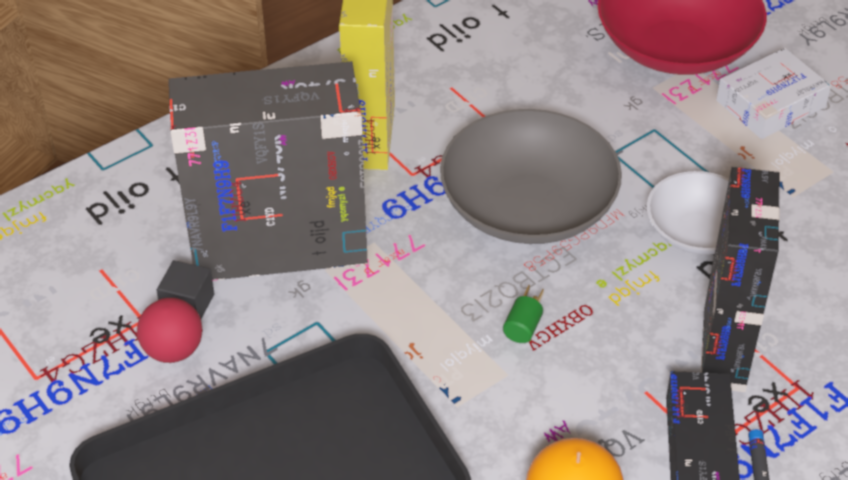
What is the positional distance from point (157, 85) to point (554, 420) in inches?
47.89

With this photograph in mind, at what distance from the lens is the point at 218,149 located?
51.25 inches

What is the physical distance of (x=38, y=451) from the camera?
129.4cm

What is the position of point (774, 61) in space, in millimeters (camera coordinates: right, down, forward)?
(344, -175, 1569)

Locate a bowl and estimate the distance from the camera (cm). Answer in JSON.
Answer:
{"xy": [530, 175], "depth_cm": 150.0}

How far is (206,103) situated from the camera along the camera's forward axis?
1.302 m

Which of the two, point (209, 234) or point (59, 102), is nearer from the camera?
point (209, 234)

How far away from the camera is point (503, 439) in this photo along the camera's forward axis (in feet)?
4.266

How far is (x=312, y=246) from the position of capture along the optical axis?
1402 mm

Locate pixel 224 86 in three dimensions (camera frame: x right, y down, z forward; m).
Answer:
(-0.164, -0.126, 1.315)

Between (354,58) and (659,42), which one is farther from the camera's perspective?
(659,42)

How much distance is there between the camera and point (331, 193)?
53.43 inches

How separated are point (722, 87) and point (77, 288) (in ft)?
2.109

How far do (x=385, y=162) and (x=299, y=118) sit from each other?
224mm

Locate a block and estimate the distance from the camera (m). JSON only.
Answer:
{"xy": [188, 285], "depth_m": 1.367}

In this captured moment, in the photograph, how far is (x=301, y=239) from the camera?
1.394m

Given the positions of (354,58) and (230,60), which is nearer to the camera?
(354,58)

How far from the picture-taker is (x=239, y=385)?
1.307 m

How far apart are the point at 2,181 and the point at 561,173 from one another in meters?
1.346
